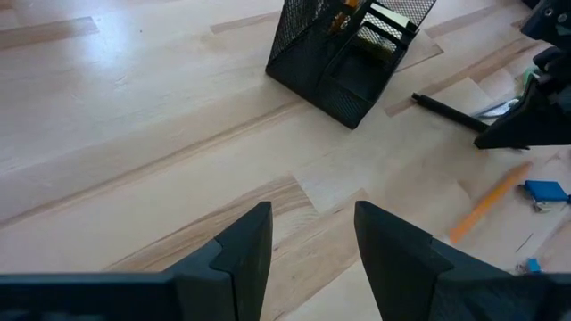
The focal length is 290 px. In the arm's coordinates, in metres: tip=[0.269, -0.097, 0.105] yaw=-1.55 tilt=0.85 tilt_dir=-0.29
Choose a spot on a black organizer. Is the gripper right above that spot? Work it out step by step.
Black organizer: pixel (322, 40)
Going straight down, the gripper lands at: (252, 253)
Offset right in the picture: about 0.065 m
Offset up in the picture: about 0.229 m
Picture right, in the arm's axes = (cos(yaw), sin(yaw)) = (cos(-1.55), sin(-1.55)) = (0.021, -1.000)
Picture up, in the arm's axes = (-sin(yaw), cos(yaw)) = (1.000, 0.021)
Move = offset right * picture right + offset up * picture up = 0.065 * (0.021, -1.000) + 0.229 * (1.000, 0.021) = (0.230, -0.060) m
Goal = tip + move = (0.269, -0.097) + (0.230, -0.060) = (0.499, -0.157) m
Length of the move = sqrt(0.230^2 + (-0.060)^2) = 0.238 m
Lined up (within 0.02 m)? 0.238 >= 0.02, so no
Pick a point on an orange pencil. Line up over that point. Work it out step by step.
Orange pencil: pixel (516, 174)
Going straight down, the gripper lands at: (252, 253)
Offset right in the picture: about 0.274 m
Offset up in the picture: about 0.089 m
Picture right, in the arm's axes = (cos(yaw), sin(yaw)) = (cos(-1.55), sin(-1.55)) = (0.021, -1.000)
Picture up, in the arm's axes = (-sin(yaw), cos(yaw)) = (1.000, 0.021)
Move = offset right * picture right + offset up * picture up = 0.274 * (0.021, -1.000) + 0.089 * (1.000, 0.021) = (0.095, -0.272) m
Goal = tip + move = (0.269, -0.097) + (0.095, -0.272) = (0.364, -0.369) m
Length of the move = sqrt(0.095^2 + (-0.272)^2) = 0.288 m
Lined up before moving (within 0.02 m)? 0.288 >= 0.02, so no
